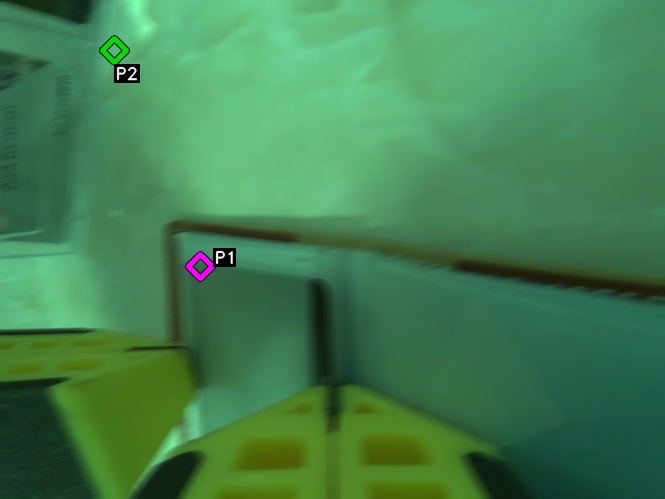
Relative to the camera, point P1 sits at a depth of 13.2 cm.
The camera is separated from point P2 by 14.3 cm.
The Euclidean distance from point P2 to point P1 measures 8.4 cm.
